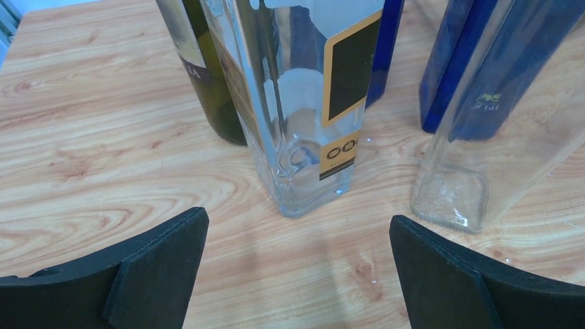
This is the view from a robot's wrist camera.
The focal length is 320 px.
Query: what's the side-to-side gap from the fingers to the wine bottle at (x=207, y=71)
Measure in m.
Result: left 0.063 m
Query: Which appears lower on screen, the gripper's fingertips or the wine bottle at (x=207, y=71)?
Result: the gripper's fingertips
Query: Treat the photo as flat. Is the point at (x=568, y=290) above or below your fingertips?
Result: below
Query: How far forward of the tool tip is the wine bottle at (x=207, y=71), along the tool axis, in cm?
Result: 10.7 cm
